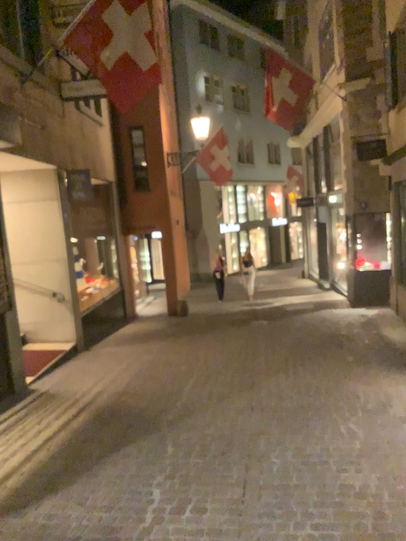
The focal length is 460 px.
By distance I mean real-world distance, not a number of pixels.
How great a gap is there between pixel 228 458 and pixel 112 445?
1.01 metres

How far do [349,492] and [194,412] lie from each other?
74.9 inches

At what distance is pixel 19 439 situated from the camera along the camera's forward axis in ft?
13.1

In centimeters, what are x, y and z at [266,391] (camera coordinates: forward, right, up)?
(495, 70, -137)

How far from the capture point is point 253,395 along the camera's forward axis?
191 inches

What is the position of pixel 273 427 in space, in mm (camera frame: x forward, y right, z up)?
(3953, 612, -1407)

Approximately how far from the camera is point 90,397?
4969 millimetres

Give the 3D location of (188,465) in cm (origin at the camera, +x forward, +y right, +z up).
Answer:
(335, -10, -147)

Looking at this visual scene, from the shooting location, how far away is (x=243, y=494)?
9.50ft

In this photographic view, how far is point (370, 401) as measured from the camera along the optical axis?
437 centimetres

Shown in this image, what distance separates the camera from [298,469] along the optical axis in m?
3.17

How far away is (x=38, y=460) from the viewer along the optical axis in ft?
11.7

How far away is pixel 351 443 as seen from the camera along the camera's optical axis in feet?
11.5

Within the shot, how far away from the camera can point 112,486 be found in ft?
10.2
